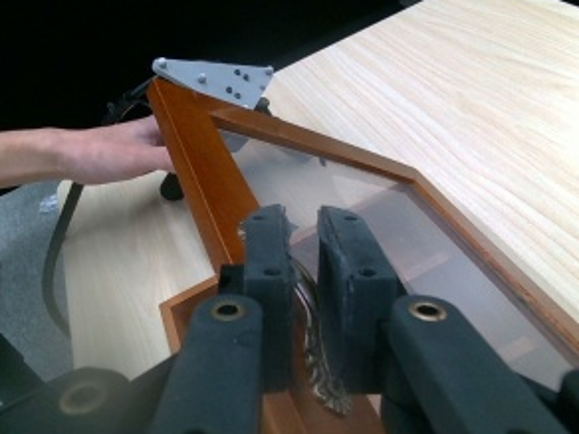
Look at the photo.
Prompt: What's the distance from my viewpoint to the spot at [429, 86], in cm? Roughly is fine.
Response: 46 cm

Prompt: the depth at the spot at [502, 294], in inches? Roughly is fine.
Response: 11 in

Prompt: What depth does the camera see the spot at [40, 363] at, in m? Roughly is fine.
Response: 1.18 m

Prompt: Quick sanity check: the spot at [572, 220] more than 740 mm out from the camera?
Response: no

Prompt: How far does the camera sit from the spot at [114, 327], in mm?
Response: 350 mm

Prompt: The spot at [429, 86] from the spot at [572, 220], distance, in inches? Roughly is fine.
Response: 8 in

